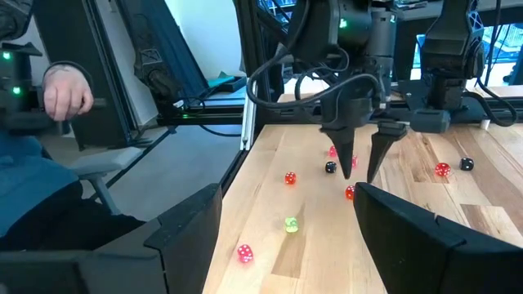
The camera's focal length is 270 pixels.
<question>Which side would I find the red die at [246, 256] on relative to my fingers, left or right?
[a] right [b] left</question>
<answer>b</answer>
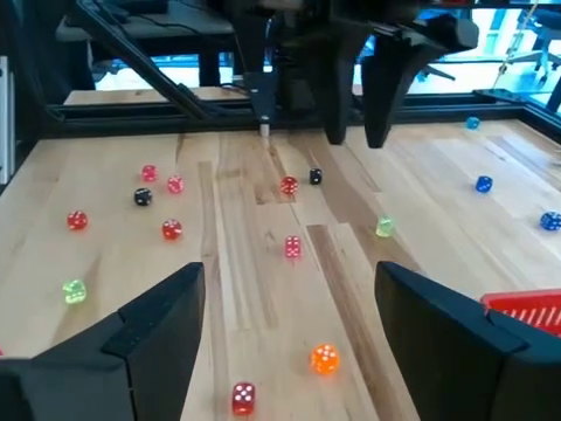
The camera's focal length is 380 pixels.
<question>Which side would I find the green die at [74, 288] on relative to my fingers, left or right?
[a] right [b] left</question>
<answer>b</answer>
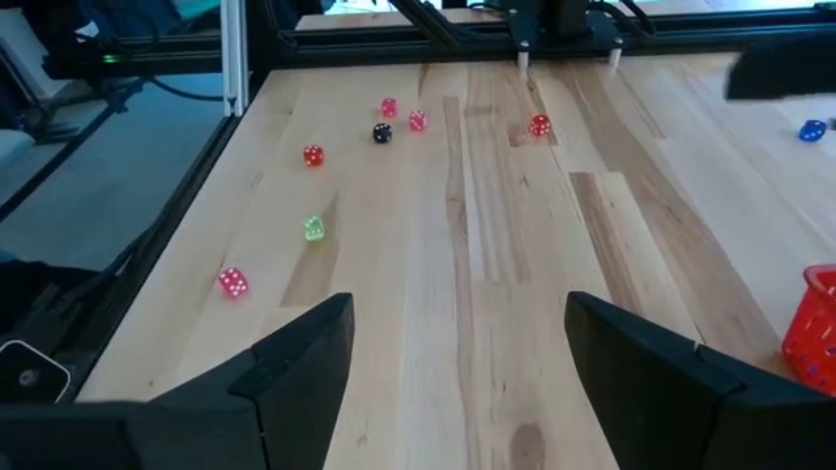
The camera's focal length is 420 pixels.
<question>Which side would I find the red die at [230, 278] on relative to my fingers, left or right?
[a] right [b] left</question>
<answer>b</answer>
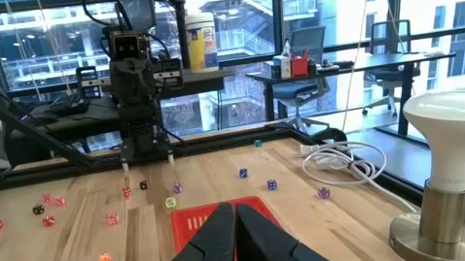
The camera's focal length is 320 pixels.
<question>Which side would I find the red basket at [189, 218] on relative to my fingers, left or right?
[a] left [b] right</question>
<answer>a</answer>
